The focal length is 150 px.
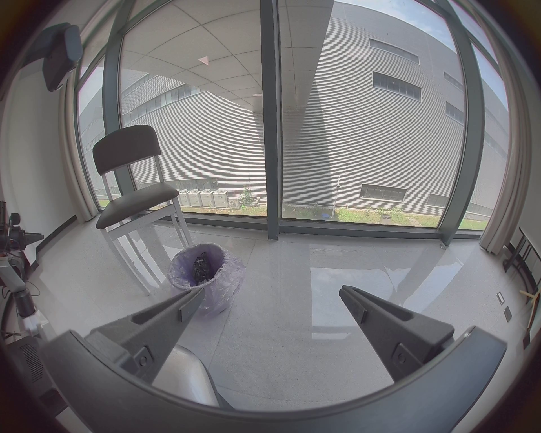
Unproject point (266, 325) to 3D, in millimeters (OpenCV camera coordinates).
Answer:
(-9, 427, 491)

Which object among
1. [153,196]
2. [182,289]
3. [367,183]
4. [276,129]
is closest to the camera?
[182,289]

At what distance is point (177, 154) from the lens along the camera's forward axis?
93.2cm

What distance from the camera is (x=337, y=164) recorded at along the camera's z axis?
78.8cm

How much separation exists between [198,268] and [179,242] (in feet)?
1.731

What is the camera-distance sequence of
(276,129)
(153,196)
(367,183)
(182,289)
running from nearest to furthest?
(182,289) → (153,196) → (276,129) → (367,183)

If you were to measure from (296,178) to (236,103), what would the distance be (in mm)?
585

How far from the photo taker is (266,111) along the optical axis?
0.596 meters

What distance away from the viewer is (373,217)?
0.900 meters

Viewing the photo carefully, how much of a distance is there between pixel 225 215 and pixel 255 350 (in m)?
0.907

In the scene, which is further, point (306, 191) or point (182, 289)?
point (306, 191)

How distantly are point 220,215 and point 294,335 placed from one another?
0.943 m

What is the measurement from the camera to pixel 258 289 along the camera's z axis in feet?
2.095

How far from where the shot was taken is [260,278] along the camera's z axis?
69.6cm

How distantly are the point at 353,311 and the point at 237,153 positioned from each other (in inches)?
37.61

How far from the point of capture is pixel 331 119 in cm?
67.3

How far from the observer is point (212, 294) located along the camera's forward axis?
1.300 feet

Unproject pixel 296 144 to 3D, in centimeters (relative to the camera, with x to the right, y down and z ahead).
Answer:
(15.7, -41.3, 78.0)

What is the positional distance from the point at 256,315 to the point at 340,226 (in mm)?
744

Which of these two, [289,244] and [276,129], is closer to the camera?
[276,129]

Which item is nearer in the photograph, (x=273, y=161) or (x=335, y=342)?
(x=335, y=342)

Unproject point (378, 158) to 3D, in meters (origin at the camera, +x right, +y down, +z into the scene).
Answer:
(0.654, -0.343, 0.713)

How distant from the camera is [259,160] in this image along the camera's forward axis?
87.2 cm
